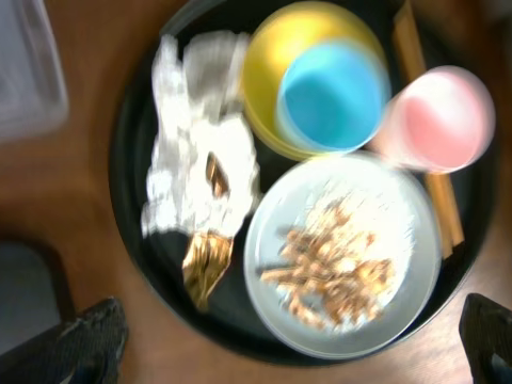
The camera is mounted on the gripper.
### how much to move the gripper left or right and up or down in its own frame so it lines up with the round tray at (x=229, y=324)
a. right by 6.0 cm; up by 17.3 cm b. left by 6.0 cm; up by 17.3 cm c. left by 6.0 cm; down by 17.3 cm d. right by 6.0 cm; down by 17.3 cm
c

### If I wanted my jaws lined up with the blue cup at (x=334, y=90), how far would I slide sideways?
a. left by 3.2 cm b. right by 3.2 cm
b

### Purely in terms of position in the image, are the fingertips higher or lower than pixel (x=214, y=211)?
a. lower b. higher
a

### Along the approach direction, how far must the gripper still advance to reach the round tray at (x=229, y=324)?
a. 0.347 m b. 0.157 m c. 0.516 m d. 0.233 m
b

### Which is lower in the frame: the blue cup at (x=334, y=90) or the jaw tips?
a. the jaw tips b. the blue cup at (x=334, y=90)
a

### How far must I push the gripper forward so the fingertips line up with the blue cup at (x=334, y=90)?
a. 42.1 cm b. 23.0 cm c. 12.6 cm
b

